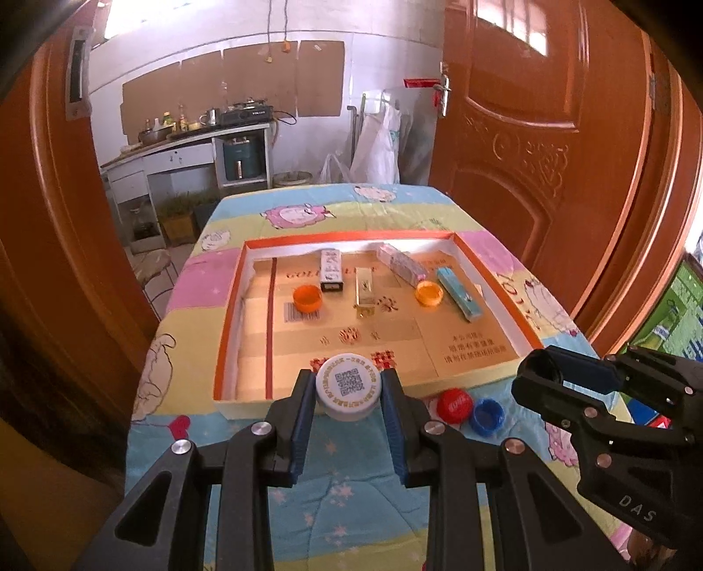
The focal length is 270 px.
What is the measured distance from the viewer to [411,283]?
0.311 meters

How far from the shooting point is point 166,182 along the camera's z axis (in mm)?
1432

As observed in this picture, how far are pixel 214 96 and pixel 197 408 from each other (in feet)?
7.084

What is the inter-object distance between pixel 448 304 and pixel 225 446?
0.899 ft

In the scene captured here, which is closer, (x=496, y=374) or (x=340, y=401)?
(x=340, y=401)

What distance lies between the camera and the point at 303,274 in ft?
1.068

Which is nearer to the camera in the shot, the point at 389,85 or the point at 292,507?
the point at 292,507

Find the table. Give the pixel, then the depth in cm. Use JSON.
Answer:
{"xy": [343, 457], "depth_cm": 17.6}

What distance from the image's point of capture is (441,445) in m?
0.069

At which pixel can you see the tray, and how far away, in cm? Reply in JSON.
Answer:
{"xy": [231, 333], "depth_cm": 23.3}

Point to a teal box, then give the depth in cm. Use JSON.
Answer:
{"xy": [459, 293], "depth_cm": 29.2}

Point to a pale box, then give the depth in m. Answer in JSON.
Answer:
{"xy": [402, 263], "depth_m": 0.316}

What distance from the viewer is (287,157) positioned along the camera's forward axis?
5.764ft

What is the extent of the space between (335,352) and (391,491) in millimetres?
131

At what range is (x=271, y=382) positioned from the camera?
0.712ft

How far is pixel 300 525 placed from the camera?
135 mm

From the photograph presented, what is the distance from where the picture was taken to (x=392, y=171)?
1346mm

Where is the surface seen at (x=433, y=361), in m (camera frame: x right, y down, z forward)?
(0.078, 0.051, 0.240)

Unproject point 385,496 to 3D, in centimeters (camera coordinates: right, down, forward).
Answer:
(2.6, 13.3, 15.4)

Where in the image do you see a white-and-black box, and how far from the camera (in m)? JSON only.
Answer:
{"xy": [331, 270], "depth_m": 0.307}

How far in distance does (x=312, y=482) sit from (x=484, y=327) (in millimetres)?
233

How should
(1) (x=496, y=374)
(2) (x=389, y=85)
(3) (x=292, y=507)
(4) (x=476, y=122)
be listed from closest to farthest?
1. (3) (x=292, y=507)
2. (1) (x=496, y=374)
3. (4) (x=476, y=122)
4. (2) (x=389, y=85)

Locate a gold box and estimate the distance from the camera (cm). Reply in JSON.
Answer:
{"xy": [365, 290], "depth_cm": 27.5}
